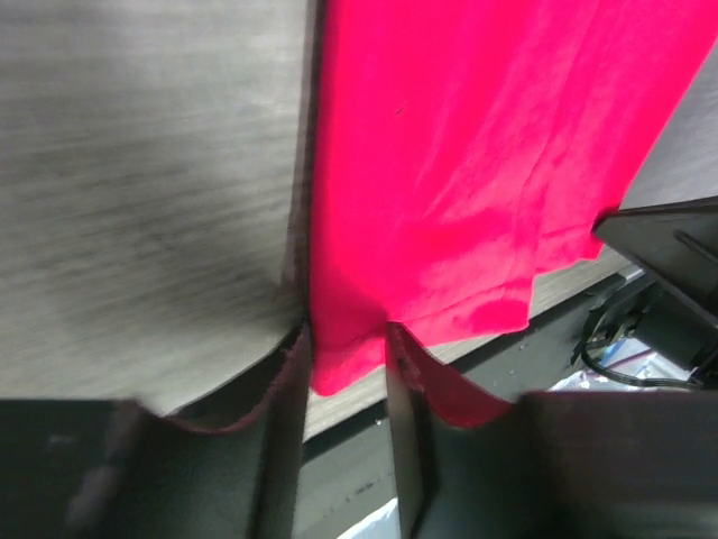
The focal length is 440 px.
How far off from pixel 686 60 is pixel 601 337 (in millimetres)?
239

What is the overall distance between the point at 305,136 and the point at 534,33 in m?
0.082

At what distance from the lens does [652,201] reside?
293mm

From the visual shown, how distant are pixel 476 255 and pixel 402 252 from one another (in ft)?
0.128

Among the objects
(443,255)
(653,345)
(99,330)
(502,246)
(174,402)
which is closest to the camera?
(99,330)

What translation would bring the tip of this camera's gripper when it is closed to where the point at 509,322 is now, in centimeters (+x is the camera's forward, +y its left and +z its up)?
(5.4, -7.3, -0.5)

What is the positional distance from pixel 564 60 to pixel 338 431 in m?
0.178

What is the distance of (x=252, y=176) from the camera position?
0.105 metres

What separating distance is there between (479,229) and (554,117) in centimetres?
5.0

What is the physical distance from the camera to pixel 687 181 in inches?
12.32

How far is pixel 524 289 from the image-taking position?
0.201m

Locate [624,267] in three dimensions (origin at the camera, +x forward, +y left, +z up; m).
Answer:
(0.341, -0.206, 0.003)

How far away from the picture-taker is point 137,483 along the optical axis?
33 mm

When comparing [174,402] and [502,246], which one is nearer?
[174,402]

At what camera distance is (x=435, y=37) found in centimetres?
11.1

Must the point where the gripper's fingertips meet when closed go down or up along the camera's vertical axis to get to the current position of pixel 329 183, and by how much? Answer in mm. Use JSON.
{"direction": "up", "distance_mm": 41}

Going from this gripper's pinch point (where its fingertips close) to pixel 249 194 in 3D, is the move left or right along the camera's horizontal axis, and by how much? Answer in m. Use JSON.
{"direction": "left", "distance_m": 0.024}

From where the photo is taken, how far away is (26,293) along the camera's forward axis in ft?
0.292

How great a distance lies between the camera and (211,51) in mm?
84

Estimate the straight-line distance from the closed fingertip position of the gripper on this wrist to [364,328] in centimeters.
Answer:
0.5

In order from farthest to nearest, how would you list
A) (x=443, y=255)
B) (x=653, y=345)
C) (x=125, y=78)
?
(x=653, y=345) → (x=443, y=255) → (x=125, y=78)

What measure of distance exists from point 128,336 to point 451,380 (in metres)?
0.079

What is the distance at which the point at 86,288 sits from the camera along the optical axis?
96 millimetres

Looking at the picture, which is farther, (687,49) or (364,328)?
(687,49)

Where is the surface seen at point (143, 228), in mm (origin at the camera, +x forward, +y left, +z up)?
(96, 48, 10)

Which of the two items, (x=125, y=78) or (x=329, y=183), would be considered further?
(x=329, y=183)

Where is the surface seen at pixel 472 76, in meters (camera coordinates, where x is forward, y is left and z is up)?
(0.126, -0.033, 0.056)
